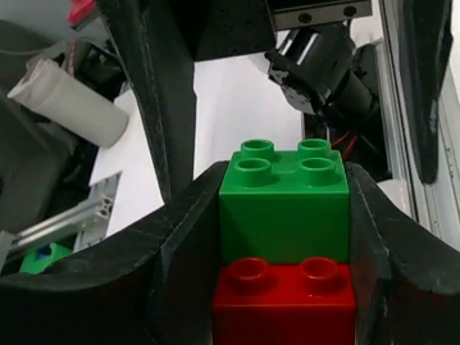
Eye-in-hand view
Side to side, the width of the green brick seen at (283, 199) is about 1.2 inches.
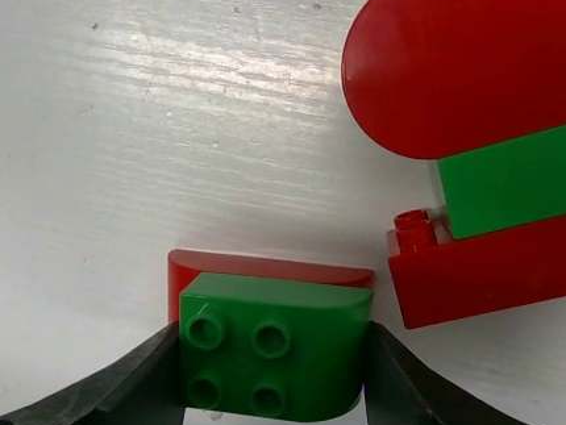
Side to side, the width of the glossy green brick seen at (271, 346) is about 1.8 inches.
